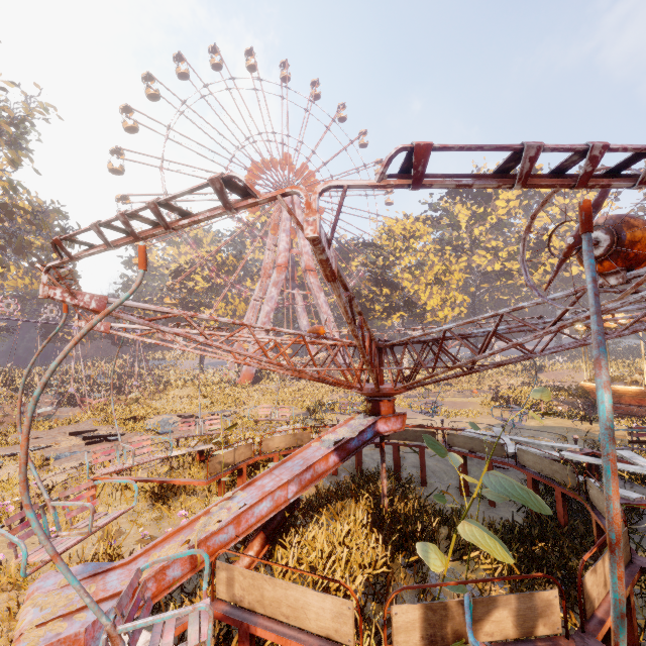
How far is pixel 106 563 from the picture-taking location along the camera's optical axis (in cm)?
387

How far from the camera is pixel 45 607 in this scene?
320cm

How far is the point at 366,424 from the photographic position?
18.2 feet

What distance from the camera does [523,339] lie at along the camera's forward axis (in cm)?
322

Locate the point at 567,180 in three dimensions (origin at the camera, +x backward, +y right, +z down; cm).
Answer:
(-156, 118, -69)

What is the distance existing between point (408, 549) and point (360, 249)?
74.1 metres

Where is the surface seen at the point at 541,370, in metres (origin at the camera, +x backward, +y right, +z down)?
(-36.94, 24.99, 5.48)

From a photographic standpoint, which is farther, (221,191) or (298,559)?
(298,559)

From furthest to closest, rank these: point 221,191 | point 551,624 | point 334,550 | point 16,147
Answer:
point 16,147 → point 334,550 → point 551,624 → point 221,191

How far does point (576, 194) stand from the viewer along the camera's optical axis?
185ft

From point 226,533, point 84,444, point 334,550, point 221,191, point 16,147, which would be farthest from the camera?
point 16,147

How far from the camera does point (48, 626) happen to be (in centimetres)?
297

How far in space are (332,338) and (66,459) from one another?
40.3 ft

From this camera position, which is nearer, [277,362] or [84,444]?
[277,362]

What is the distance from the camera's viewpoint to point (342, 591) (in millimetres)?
4191

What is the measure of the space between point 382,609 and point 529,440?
7.03 meters

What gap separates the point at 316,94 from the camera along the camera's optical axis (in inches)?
2058

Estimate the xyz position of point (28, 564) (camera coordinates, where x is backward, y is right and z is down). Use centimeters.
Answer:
(-490, -447, 367)

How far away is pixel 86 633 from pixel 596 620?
465 centimetres

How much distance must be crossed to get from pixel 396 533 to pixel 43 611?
4.50 metres

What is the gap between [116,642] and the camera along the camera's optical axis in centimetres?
181

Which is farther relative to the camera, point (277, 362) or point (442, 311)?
point (442, 311)

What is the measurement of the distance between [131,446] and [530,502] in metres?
6.07
